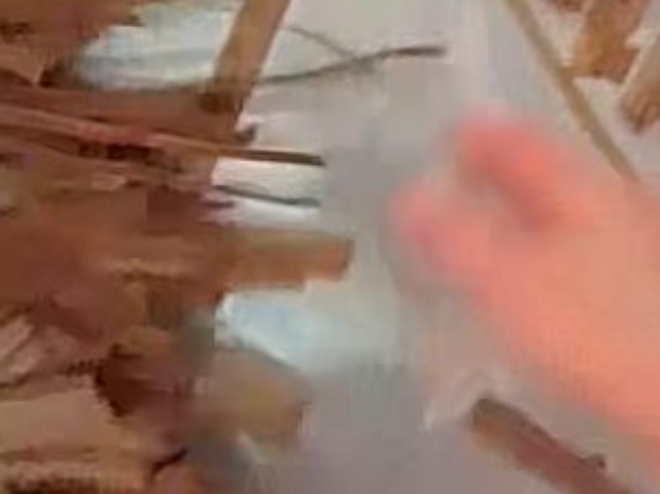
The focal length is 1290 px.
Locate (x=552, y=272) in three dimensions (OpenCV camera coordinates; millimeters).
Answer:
(92, 11, 530)

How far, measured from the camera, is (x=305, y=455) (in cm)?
51.7

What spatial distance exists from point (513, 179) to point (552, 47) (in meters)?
0.056

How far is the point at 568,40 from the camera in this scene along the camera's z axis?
0.514 m

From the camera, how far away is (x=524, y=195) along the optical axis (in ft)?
1.724

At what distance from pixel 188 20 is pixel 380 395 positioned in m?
0.168

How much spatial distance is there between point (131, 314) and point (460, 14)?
179 millimetres

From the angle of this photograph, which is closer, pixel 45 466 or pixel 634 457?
pixel 45 466

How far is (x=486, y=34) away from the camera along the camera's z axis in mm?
516

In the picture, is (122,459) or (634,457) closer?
(122,459)

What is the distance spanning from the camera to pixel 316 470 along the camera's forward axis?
51.9cm

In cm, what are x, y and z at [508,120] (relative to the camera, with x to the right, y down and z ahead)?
(7.3, -5.2, 52.1)

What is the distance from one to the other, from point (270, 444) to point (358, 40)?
0.164 m

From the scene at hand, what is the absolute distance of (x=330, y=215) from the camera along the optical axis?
51.6cm

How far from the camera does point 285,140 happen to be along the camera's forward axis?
0.512 m

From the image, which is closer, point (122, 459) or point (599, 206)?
point (122, 459)

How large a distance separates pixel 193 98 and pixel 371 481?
0.557 ft

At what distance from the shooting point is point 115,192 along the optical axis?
487mm

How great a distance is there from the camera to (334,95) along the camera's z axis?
1.692 ft

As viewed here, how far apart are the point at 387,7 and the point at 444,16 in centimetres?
2.4

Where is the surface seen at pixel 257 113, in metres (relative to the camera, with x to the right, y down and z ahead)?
(-0.029, -0.053, 0.512)
